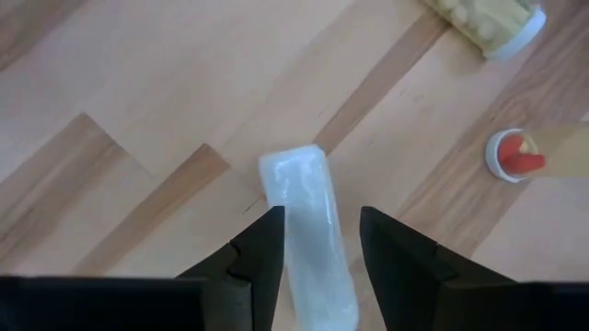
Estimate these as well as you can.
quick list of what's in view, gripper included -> black gripper fingers, pale elongated block, two containers, wood-look surface
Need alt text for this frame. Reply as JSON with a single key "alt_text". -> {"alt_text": "Black gripper fingers over a pale, elongated block on a wood-look surface, with two containers at the right."}
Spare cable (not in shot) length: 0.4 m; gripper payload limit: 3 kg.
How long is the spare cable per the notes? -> 0.4 m
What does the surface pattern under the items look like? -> It has wood-grain planks in light and darker brown tones, running diagonally.
does the cylinder located at [308, 241] exceed 0.3 m in distance from the camera -> No
I want to know how far the point at [263, 244] is from the camera. -> The camera is 0.075 m from the point at [263, 244].
